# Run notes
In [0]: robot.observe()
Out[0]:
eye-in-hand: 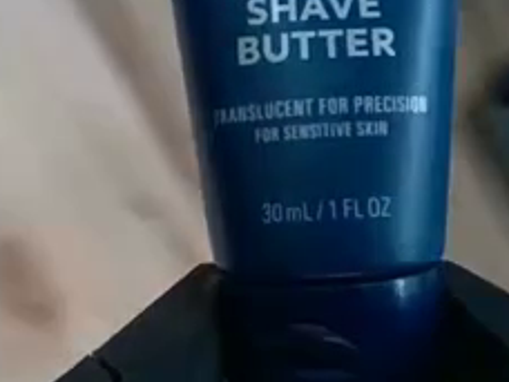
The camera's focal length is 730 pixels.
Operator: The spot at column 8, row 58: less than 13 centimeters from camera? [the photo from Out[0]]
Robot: No.
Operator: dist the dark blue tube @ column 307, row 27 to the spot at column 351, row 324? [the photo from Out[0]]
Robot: 3.5 centimeters.
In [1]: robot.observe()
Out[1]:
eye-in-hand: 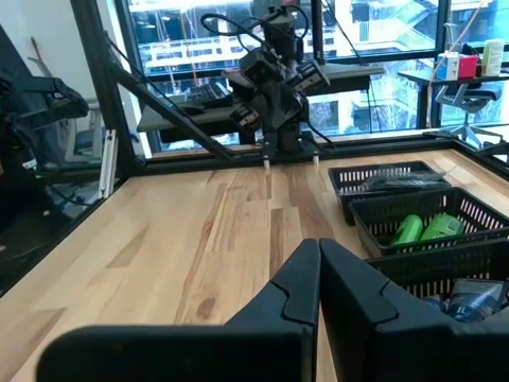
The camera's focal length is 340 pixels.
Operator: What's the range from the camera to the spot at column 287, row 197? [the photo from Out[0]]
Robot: 8.4 centimeters.
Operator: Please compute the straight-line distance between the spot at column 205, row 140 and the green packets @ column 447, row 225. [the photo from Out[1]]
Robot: 51.7 centimeters.
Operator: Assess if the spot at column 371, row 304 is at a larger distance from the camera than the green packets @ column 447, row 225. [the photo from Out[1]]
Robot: No.
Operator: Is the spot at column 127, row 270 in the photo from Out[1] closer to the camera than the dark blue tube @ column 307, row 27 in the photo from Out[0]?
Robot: No.
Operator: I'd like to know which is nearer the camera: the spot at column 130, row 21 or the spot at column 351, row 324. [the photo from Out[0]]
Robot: The spot at column 351, row 324.
